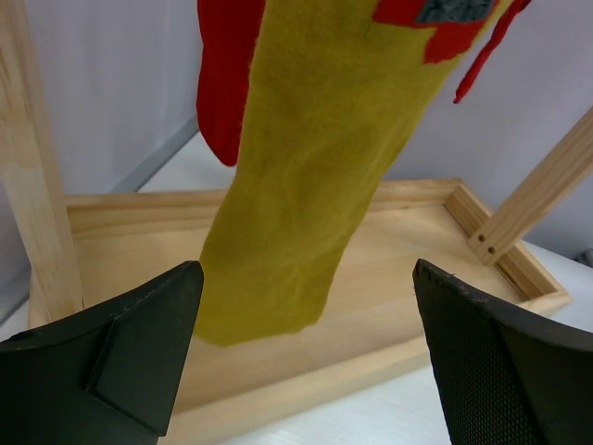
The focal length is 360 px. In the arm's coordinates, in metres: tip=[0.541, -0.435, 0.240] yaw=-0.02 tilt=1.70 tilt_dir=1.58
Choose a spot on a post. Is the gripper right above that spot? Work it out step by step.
Post: at (30, 171)
Spot straight below the gripper: (248, 411)
Offset right in the image ≈ -0.126 m
Offset up in the image ≈ 0.036 m
Image right, in the arm's axes = (cos(yaw), sin(yaw)) = (cos(-0.02), sin(-0.02)) = (1.000, -0.020)
Image up, in the arm's axes = (-sin(yaw), cos(yaw)) = (0.020, 1.000)
Move = offset right · image right + offset up · image up = -0.126 · (1.000, -0.020) + 0.036 · (0.020, 1.000) = (-0.125, 0.039) m
New position = tip + move = (0.541, -0.435) + (-0.125, 0.039) = (0.416, -0.396) m
Length of the move = √((-0.125)² + 0.039²) = 0.131 m
Lined up (within 0.02 m)? 0.131 ≥ 0.02, so no
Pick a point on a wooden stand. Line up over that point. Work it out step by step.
Wooden stand: at (95, 246)
Spot straight below the gripper: (248, 411)
Offset right in the image ≈ -0.167 m
Offset up in the image ≈ 0.150 m
Image right, in the arm's axes = (cos(yaw), sin(yaw)) = (cos(-0.02), sin(-0.02)) = (1.000, -0.020)
Image up, in the arm's axes = (-sin(yaw), cos(yaw)) = (0.020, 1.000)
Move = offset right · image right + offset up · image up = -0.167 · (1.000, -0.020) + 0.150 · (0.020, 1.000) = (-0.164, 0.153) m
New position = tip + move = (0.541, -0.435) + (-0.164, 0.153) = (0.377, -0.282) m
Length of the move = √((-0.164)² + 0.153²) = 0.224 m
Lined up before the move (within 0.02 m)? 0.224 ≥ 0.02, so no
